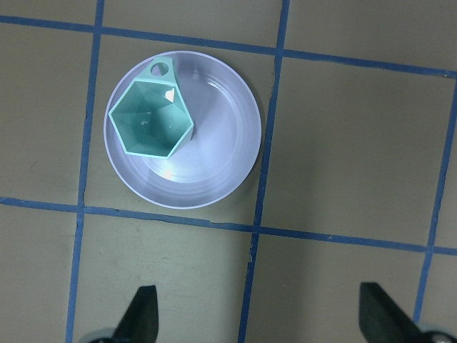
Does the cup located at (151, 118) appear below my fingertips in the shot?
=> no
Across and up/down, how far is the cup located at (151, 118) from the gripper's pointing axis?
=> 12.0 centimeters left, 9.8 centimeters up
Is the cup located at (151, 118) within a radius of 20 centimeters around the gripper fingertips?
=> no
